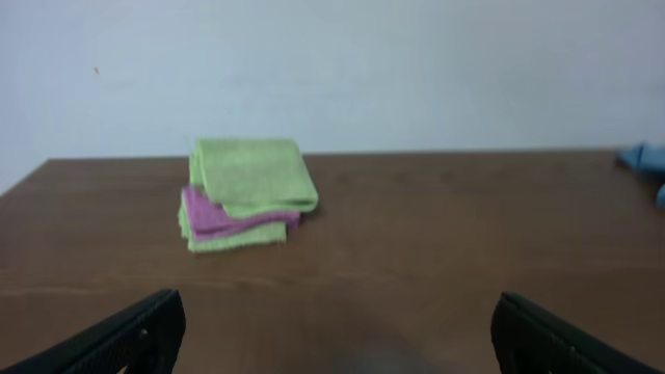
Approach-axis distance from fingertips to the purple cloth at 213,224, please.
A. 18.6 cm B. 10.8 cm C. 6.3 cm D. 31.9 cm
D
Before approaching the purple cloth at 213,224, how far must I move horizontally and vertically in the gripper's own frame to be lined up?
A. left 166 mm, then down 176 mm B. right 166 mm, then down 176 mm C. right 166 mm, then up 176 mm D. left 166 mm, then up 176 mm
A
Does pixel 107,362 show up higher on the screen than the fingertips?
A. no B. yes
A
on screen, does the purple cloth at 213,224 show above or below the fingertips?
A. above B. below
A
